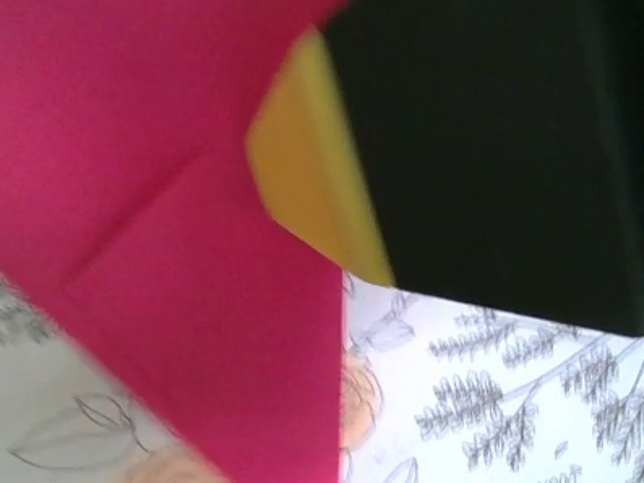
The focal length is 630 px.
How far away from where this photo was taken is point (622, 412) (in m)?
0.177

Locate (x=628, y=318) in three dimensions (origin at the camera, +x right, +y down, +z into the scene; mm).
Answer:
(36, 9, 72)

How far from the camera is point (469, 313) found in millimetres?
166

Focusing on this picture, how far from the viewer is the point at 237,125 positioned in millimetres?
151

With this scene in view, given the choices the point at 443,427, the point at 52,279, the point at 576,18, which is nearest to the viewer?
the point at 576,18

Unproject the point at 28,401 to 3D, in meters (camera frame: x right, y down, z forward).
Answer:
(-0.065, 0.036, 0.140)

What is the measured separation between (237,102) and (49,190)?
0.153 feet

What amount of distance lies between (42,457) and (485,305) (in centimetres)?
11.1

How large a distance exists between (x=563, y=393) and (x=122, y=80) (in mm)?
140

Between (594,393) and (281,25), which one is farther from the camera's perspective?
(594,393)

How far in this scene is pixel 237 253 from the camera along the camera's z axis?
0.150 m

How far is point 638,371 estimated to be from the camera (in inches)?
7.03

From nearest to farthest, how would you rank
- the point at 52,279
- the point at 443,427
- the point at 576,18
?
the point at 576,18 < the point at 52,279 < the point at 443,427

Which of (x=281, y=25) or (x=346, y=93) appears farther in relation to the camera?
(x=281, y=25)

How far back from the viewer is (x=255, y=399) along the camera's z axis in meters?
0.150

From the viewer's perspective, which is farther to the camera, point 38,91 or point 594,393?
point 594,393

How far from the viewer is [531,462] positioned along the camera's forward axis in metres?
0.170

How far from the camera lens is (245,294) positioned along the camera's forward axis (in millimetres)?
150

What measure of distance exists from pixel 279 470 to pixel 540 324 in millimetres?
81

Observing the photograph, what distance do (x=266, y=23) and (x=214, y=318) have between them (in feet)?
0.232

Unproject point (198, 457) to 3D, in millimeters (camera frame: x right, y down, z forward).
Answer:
(-29, 52, 148)

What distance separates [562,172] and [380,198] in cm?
2.3

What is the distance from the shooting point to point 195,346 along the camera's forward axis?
148 millimetres
